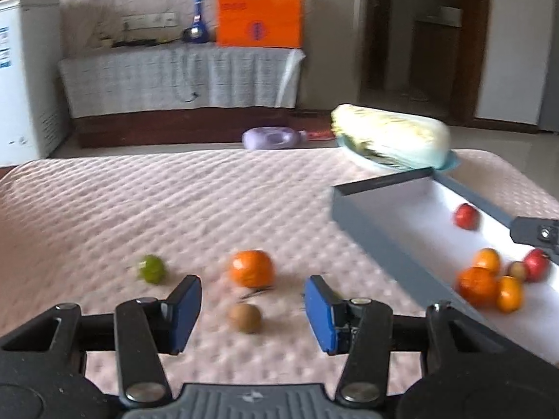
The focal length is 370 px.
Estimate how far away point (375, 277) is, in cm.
33.8
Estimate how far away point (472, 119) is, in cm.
244.5
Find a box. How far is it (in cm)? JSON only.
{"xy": [259, 6], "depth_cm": 157.8}
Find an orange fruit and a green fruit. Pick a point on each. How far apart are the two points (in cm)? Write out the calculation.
Orange fruit: at (250, 270), depth ~ 30.9 cm
Green fruit: at (150, 266), depth ~ 32.0 cm
Gap in the image plane ~ 9.1 cm
Depth gap = 32.0 - 30.9 = 1.1 cm
Straight-line distance = sqrt(gap in the image plane**2 + depth gap**2) = sqrt(9.1**2 + 1.1**2) = 9.2 cm
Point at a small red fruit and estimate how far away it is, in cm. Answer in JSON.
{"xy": [467, 215], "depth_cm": 39.5}
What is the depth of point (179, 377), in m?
0.24
